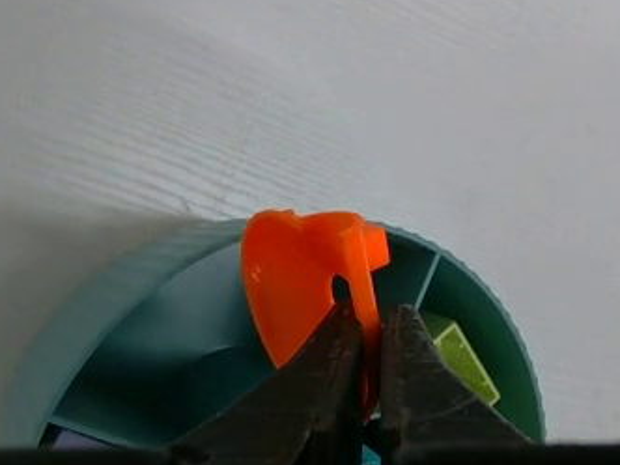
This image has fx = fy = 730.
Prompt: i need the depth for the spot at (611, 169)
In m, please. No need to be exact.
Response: Its depth is about 0.36 m.

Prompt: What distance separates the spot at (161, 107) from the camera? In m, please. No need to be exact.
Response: Roughly 0.26 m.

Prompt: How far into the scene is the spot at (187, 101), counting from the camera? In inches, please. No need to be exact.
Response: Roughly 10 in.

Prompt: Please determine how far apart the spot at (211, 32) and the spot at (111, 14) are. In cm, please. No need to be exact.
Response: The distance is about 3 cm.

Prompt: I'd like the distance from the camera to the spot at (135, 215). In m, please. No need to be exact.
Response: The camera is 0.26 m from the spot at (135, 215).

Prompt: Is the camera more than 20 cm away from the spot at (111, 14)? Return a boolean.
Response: true

